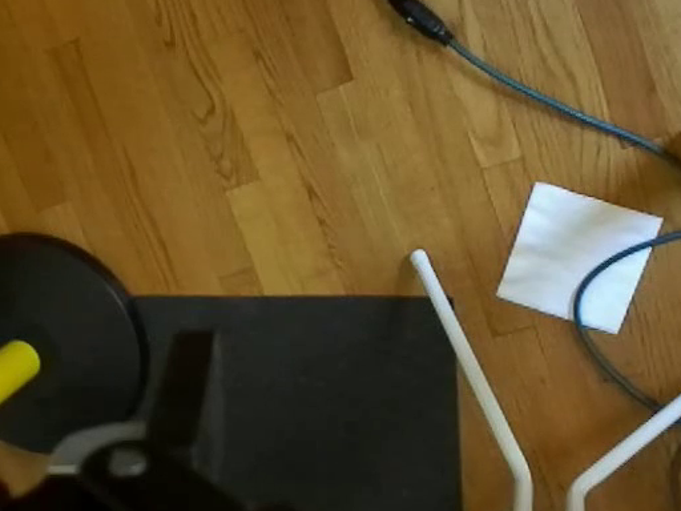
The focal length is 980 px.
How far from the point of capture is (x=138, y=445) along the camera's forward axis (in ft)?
0.386

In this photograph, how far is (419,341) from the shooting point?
1.418 meters

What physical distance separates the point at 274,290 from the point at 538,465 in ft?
1.526

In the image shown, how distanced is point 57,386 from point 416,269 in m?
0.596

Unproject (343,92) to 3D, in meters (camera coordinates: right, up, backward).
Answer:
(0.003, 0.222, -1.325)

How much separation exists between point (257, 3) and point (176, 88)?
0.557ft

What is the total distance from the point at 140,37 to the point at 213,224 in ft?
0.934

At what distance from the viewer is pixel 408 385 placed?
144.3 cm

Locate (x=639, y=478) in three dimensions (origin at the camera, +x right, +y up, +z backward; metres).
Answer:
(0.436, -0.327, -1.453)

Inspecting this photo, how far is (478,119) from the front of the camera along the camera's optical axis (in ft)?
4.277

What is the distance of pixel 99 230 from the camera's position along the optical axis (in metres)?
1.463

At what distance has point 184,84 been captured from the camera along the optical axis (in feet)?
4.479

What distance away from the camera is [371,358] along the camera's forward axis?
1440 mm

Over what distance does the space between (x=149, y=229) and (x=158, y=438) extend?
1351mm

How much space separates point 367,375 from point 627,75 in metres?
0.557

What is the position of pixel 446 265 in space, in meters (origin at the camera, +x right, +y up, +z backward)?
(0.147, -0.014, -1.377)

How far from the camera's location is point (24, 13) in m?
1.382

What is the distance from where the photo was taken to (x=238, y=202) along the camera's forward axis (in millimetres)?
1405
